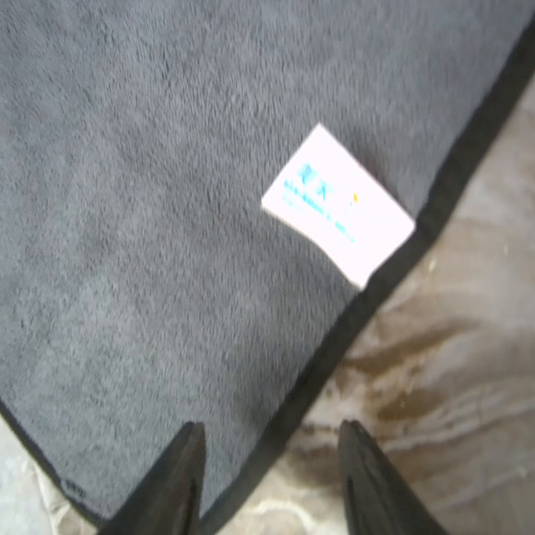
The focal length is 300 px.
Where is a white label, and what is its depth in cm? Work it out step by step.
Location: (339, 204)
Edges: (287, 162), (392, 254)
Apparent size = √((392 − 287)² + (254 − 162)²) = 140 px
Physical size ≈ 4.8 cm
Depth = focal length × physical size ÷ apparent size = 300 × 4.8 ÷ 140 = 10.3 cm
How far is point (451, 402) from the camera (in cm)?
9.5
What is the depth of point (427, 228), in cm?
9.7
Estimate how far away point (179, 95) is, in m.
0.126
